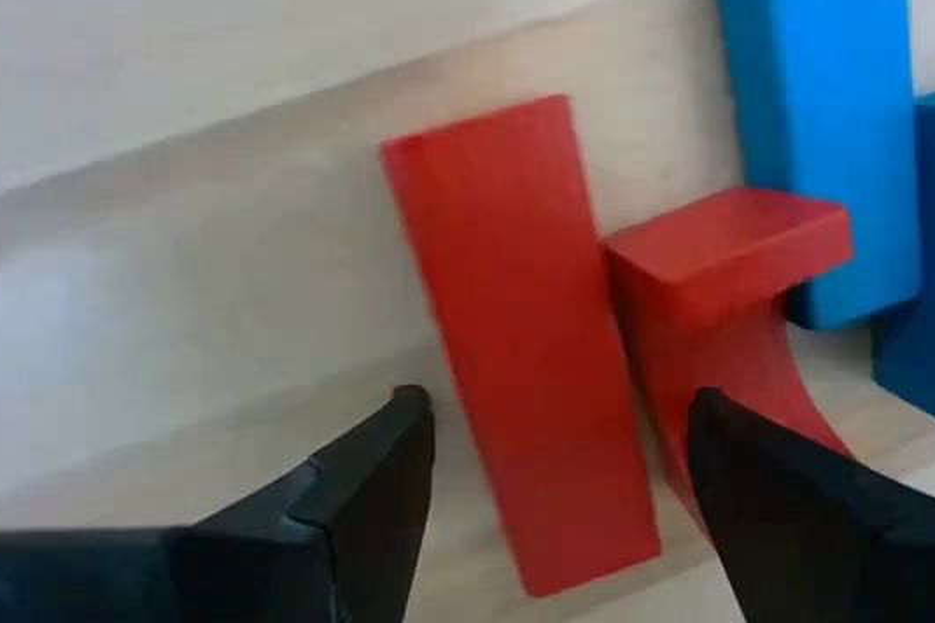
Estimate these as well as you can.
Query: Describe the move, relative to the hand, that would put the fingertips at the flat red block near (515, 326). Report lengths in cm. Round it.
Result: 1 centimeter left / 2 centimeters up / 1 centimeter back.
